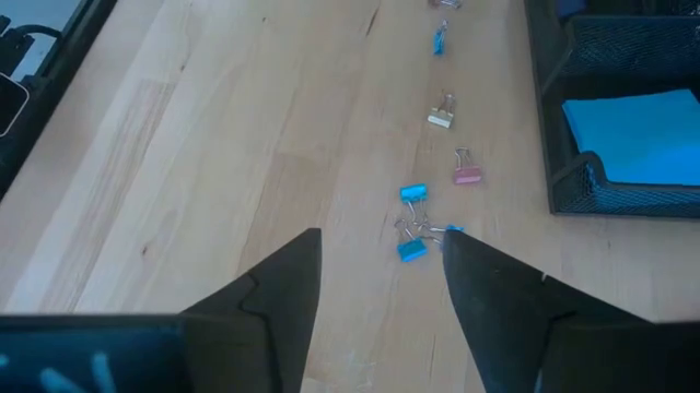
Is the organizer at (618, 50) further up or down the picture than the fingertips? up
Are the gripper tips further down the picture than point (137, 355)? no
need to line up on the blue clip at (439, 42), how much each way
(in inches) right: 2.3 inches, up: 2.8 inches
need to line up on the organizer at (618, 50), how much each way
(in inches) right: 6.2 inches, up: 2.5 inches
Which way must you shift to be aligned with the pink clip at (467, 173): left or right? right
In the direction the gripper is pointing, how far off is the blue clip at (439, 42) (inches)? 7.6 inches
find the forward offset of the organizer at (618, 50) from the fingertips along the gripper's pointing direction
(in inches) 5.5 inches
